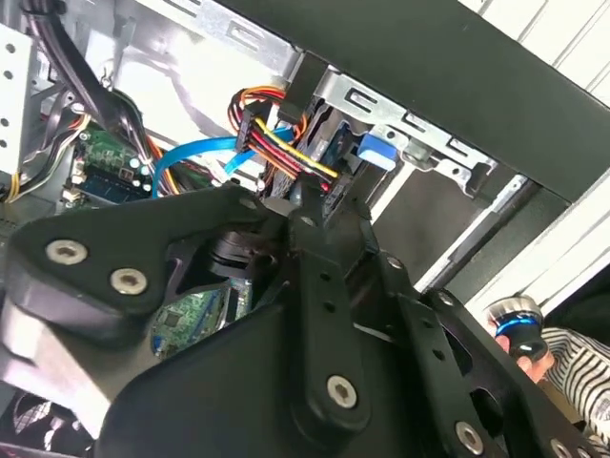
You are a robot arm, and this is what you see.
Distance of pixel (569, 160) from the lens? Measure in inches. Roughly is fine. About 6in from the camera.
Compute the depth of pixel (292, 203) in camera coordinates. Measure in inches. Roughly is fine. 5in or so.
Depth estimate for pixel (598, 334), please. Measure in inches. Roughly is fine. The depth is 27in.
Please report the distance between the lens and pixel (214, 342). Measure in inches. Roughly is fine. Looks like 3in.
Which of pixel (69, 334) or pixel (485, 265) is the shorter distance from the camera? Pixel (69, 334) is the nearer one.
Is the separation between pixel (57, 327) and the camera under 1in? no
